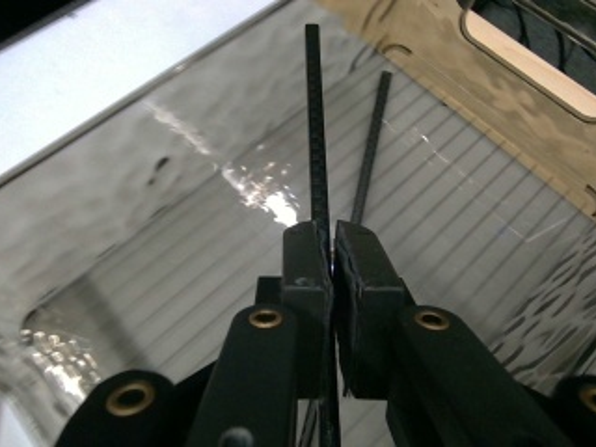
Input: Estimate the real-world distance between point (250,73) and point (231,207). Report lengths in mm. Tell me briefly.
Output: Best guess: 65 mm.
Input: Do you think point (34,81) or point (231,207) is closer to the camera? Answer in a sentence.
Output: Point (231,207) sits closer.
Input: Estimate the true distance between point (34,81) and point (36,43). Report lengths in mm. Tell me briefly.
Output: Around 29 mm.
